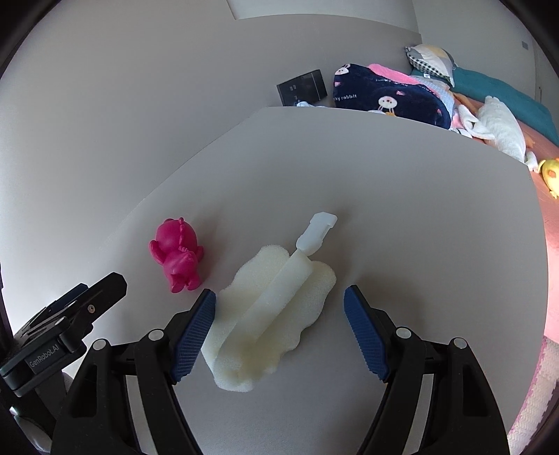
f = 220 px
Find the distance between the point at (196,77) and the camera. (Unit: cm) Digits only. 27.0
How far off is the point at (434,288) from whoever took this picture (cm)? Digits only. 10.6
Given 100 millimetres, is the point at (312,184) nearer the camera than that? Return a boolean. false
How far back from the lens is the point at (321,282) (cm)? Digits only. 12.0
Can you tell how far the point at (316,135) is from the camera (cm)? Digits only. 25.7
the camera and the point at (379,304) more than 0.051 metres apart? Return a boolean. true
